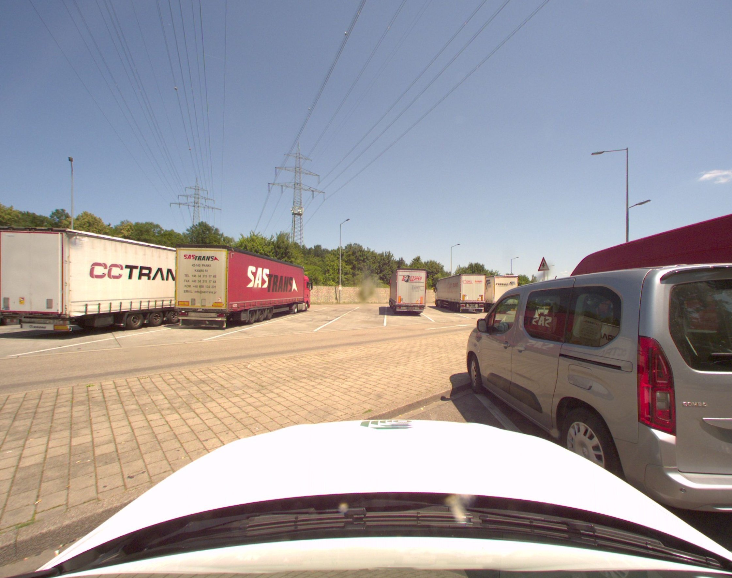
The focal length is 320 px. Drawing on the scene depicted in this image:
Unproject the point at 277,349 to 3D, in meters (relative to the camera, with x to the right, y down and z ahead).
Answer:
(-2.68, 1.82, 9.75)

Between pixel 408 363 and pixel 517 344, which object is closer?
pixel 517 344

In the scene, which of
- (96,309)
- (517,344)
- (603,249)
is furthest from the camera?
(96,309)

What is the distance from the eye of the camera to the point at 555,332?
9.48 ft

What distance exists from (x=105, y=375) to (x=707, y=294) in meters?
8.89

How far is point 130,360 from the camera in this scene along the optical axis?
328 inches

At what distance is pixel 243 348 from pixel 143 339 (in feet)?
17.0

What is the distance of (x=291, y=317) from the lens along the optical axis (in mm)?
23578

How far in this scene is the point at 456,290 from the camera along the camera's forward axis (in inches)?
1300

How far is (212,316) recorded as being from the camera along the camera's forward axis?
51.4 ft

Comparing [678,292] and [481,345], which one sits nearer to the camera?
[678,292]

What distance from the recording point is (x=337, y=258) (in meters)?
56.0

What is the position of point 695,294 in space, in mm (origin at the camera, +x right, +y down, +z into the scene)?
(2267, 34, 2060)

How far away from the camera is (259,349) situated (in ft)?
32.6

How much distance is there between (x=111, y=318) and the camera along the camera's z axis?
1382cm

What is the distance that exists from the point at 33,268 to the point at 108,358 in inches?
268

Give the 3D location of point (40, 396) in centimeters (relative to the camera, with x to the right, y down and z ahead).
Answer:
(-463, 151, 471)

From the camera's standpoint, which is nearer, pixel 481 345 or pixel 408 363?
pixel 481 345

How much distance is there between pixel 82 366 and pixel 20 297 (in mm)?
7580

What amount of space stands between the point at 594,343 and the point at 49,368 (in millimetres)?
10509

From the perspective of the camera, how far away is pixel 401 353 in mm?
8169

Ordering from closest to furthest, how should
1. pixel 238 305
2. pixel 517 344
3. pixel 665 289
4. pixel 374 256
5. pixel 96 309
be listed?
pixel 665 289 < pixel 517 344 < pixel 96 309 < pixel 238 305 < pixel 374 256

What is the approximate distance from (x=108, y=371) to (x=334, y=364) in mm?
4730
